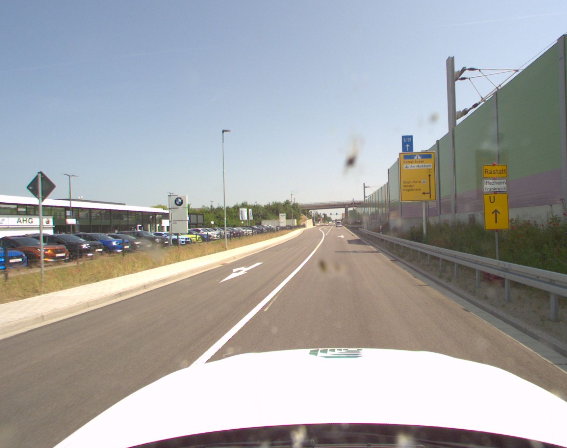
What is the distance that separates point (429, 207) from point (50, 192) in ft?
65.3

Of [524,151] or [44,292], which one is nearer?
[44,292]

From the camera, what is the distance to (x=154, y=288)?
10091 mm

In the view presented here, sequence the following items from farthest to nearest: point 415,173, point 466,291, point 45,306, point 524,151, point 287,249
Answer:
1. point 287,249
2. point 415,173
3. point 524,151
4. point 45,306
5. point 466,291

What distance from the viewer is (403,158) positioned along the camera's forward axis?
16698 mm

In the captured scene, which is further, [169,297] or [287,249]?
[287,249]

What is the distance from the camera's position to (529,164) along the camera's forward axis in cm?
961

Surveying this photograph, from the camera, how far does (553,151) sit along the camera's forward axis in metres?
8.48

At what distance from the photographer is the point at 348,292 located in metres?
7.47

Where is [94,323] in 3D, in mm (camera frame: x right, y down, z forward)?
(-3339, 1784, 6526)

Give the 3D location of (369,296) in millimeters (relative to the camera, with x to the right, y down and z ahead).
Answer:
(1946, 1579, 7054)

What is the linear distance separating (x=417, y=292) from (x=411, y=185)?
1069cm

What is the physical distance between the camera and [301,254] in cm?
1808

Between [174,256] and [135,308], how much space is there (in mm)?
8822

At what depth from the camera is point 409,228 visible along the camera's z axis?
23299mm

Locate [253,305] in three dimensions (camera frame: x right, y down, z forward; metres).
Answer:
(-0.53, 1.60, 6.64)

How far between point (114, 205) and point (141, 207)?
820cm

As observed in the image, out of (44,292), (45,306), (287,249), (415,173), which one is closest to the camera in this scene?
(45,306)

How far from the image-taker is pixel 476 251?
32.5 ft

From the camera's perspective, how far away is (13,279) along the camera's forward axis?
348 inches

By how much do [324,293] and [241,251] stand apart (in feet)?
45.0

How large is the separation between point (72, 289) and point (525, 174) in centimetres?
1403

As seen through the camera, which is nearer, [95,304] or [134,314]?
[134,314]
